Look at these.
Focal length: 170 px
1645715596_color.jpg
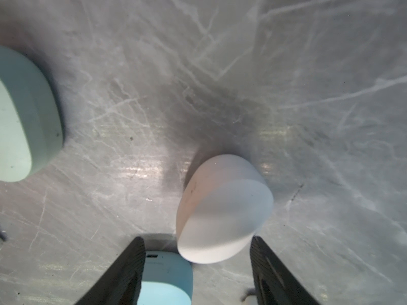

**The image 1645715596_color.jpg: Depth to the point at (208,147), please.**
98 mm

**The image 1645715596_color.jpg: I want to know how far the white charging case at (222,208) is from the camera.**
79 mm

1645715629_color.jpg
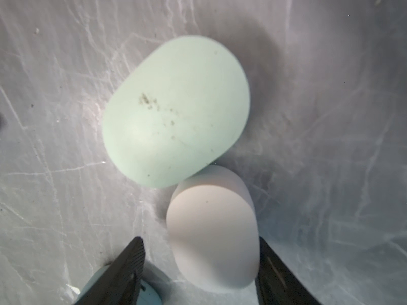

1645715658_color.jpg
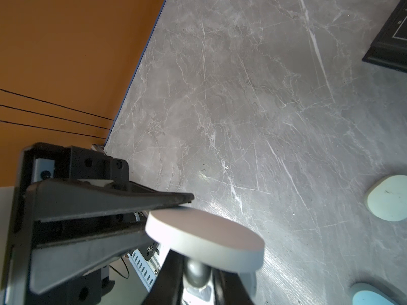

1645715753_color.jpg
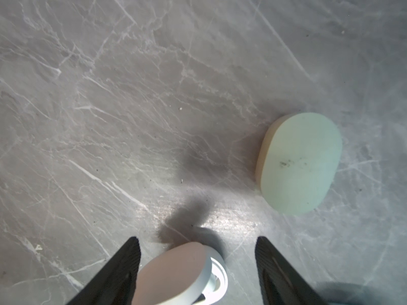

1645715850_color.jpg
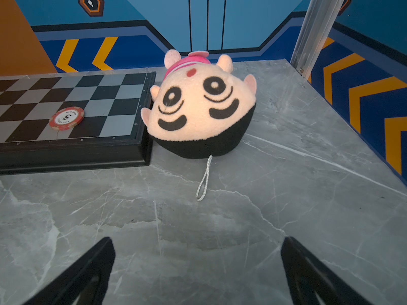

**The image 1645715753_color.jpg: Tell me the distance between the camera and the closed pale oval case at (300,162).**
101 mm

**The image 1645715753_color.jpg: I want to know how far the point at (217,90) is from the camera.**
122 mm

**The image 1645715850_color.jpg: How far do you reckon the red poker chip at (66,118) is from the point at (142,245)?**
174 mm

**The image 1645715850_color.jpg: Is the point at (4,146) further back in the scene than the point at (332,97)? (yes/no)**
no

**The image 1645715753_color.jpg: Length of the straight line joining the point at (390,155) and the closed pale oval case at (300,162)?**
76 mm

